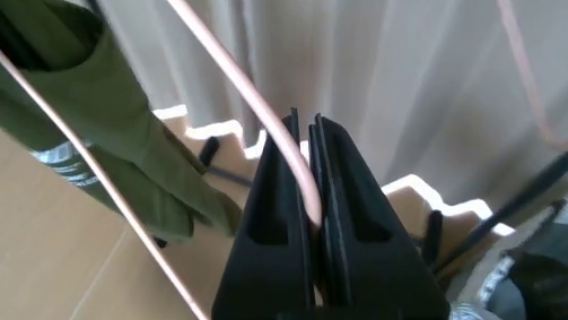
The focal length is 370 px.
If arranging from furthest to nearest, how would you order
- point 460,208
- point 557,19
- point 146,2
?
point 460,208 → point 146,2 → point 557,19

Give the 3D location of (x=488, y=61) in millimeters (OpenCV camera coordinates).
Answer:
(391, -188, 696)

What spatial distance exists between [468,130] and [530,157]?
0.142 m

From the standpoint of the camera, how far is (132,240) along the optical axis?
104.4cm

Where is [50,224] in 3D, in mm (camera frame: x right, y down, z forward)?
(-685, 189, 1066)

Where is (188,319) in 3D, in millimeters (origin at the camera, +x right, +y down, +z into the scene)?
(-247, 410, 955)

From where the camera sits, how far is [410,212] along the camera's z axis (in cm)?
106.1

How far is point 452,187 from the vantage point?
101.5 cm

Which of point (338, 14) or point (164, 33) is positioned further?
point (164, 33)

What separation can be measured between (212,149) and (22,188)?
1.964 feet

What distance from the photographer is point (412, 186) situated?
3.550 ft

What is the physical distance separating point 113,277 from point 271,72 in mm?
694

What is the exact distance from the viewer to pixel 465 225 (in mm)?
1024

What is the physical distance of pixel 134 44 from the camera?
91.4 centimetres

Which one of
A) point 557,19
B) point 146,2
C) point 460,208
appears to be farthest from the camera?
point 460,208

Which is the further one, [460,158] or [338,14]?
[460,158]

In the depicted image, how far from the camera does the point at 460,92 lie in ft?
2.579

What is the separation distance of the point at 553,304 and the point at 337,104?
0.680 m

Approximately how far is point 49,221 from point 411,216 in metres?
1.055

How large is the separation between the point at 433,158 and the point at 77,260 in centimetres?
101.8

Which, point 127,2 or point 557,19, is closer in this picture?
point 557,19

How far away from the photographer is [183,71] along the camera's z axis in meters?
0.951

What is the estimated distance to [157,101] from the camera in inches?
44.98
